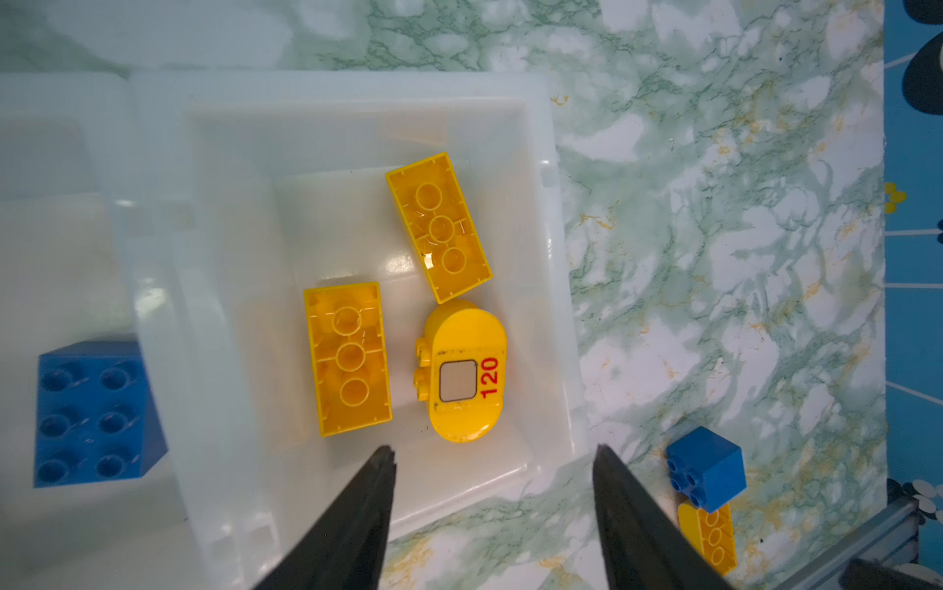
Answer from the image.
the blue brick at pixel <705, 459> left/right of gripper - Right.
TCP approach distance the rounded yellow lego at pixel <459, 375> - 63 millimeters.
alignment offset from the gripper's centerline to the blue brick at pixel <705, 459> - Right 155 millimeters; down 130 millimeters.
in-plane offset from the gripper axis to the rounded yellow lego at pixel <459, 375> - Left 14 millimeters; down 26 millimeters.
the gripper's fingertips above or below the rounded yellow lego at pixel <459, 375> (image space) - Below.
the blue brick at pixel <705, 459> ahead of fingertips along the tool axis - 92 millimeters.
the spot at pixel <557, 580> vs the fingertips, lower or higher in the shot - Lower.
